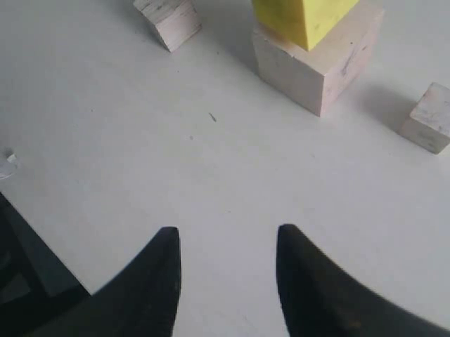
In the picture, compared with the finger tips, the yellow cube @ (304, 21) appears higher.
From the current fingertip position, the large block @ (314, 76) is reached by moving 3.1 inches right, 1.3 inches up and 7.8 inches forward.
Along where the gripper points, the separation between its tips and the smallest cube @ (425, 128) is 7.1 inches.
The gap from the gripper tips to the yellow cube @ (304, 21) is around 7.4 inches.
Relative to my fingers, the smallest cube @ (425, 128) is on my right.
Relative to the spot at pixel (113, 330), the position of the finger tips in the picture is higher.
